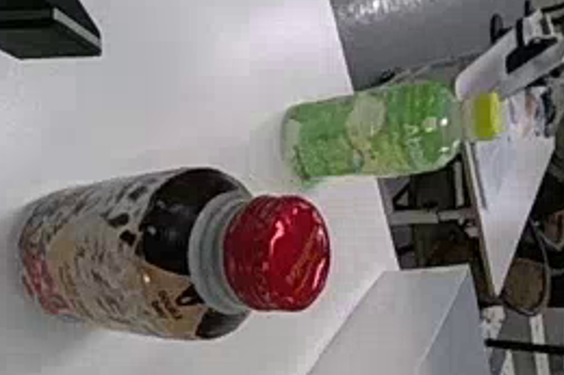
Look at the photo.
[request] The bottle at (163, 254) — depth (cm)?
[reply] 15.0
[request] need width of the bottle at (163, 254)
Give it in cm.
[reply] 5.7
